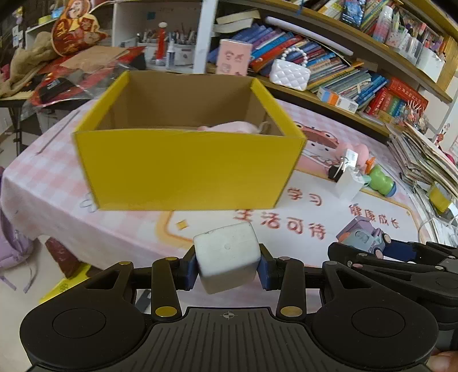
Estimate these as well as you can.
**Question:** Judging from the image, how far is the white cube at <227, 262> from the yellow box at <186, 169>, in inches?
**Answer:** 4.9 in

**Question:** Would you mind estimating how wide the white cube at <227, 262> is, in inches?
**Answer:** 1.5 in

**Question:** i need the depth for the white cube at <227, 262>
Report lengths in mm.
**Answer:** 119 mm

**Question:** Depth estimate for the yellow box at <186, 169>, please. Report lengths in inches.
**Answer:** 8.5 in

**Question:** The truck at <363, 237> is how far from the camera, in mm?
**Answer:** 161 mm

